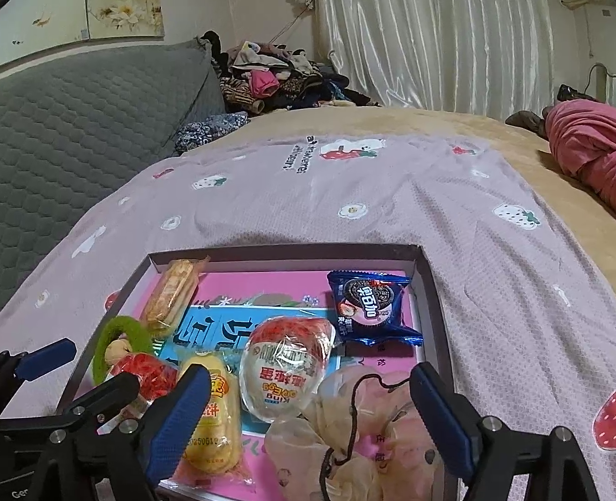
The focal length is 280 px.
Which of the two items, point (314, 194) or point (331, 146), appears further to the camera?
point (331, 146)

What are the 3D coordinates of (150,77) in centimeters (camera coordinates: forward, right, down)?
(86.3, -64.1, -74.5)

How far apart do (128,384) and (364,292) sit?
0.583ft

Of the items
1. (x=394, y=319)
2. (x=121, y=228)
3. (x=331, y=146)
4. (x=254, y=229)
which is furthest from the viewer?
(x=331, y=146)

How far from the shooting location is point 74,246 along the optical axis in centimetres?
42.3

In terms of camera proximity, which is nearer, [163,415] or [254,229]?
[163,415]

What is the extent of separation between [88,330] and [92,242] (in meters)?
0.247

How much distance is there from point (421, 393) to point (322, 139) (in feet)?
2.174

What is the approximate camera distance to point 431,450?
0.104 m

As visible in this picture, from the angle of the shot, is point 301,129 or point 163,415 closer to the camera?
point 163,415

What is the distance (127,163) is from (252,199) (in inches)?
26.83

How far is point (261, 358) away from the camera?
0.497 ft

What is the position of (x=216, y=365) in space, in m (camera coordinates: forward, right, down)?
(0.174, -0.063, 0.077)

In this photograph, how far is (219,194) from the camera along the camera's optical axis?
45.6cm

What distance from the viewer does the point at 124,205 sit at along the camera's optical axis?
1.691ft

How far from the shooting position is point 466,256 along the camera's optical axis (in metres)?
0.262

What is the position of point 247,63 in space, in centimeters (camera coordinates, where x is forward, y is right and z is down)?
(149.7, -38.7, -122.9)

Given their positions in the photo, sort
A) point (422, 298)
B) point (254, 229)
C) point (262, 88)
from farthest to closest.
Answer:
1. point (262, 88)
2. point (254, 229)
3. point (422, 298)

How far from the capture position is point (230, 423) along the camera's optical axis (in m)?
0.141

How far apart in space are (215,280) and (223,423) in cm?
17.2

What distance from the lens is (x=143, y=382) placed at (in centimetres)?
15.1

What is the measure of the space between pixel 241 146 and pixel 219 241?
470mm

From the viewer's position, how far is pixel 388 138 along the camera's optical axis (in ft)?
2.091
